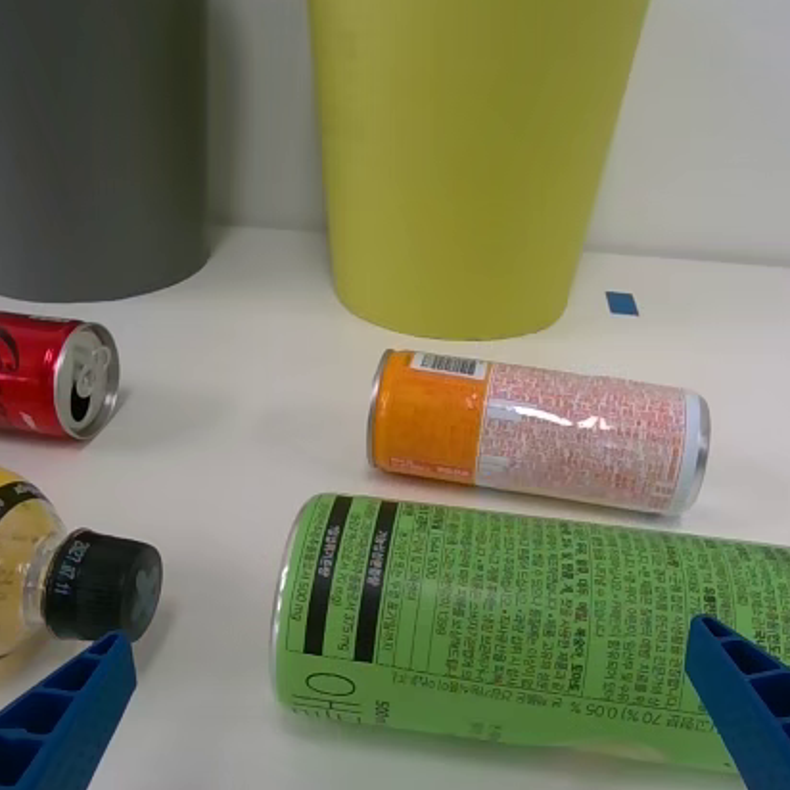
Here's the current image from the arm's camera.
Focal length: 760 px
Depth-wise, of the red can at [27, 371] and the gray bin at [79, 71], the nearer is the red can.
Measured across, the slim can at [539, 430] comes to 51 mm.
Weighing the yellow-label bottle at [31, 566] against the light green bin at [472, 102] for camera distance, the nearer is the yellow-label bottle.
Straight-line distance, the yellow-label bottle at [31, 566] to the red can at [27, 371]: 127 mm.
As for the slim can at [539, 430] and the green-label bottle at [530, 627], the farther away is the slim can.
